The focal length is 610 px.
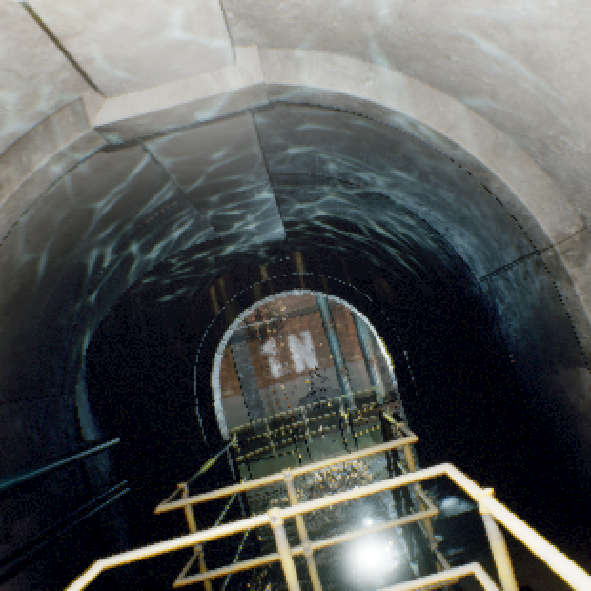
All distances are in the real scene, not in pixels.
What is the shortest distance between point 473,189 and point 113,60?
2720mm

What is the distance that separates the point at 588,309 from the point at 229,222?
4.60m

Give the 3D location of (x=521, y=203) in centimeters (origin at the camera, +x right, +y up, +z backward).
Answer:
(138, 55, -367)

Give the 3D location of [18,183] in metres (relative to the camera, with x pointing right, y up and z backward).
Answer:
(-1.66, 0.66, -3.79)

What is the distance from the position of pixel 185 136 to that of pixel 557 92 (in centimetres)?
264

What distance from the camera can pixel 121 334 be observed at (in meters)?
9.41

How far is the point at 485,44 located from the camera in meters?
3.07

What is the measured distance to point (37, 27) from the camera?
3.12 metres

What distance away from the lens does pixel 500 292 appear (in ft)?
18.4

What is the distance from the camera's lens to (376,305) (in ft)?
35.2

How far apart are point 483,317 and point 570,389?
1814mm

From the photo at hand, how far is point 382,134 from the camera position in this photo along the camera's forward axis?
4.76 metres

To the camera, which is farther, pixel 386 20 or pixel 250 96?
pixel 250 96

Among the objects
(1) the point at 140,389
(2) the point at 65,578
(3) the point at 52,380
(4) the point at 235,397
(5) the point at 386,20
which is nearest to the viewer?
(5) the point at 386,20

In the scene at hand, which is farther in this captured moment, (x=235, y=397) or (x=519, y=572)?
(x=235, y=397)

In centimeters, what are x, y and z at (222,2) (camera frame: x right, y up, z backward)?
(-38, 154, -332)

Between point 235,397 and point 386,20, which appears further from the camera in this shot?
point 235,397

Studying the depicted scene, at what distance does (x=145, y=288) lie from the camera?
972 centimetres

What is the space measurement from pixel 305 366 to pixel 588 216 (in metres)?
22.3

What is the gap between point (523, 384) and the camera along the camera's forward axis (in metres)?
5.86

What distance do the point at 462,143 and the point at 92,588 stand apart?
17.3 ft

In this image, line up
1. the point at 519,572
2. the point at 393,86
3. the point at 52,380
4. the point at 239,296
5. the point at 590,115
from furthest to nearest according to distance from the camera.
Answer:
1. the point at 239,296
2. the point at 52,380
3. the point at 519,572
4. the point at 393,86
5. the point at 590,115

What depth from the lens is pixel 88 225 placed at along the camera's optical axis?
541 cm
